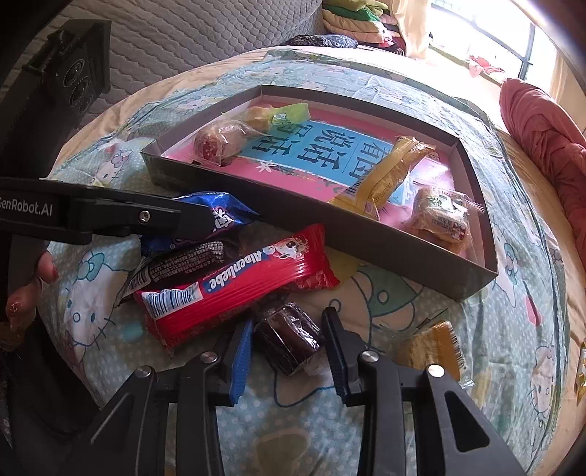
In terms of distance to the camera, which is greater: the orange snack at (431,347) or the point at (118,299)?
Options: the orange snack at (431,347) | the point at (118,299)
the point at (118,299)

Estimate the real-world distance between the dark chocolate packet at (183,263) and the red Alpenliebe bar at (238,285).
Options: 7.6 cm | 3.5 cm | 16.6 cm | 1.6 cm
3.5 cm

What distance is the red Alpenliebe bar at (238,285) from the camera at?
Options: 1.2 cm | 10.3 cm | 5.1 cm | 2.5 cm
10.3 cm

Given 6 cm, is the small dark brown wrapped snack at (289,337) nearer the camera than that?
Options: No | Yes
No

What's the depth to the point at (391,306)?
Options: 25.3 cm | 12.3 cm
12.3 cm

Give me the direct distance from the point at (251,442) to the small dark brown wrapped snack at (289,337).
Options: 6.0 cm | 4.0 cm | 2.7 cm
6.0 cm

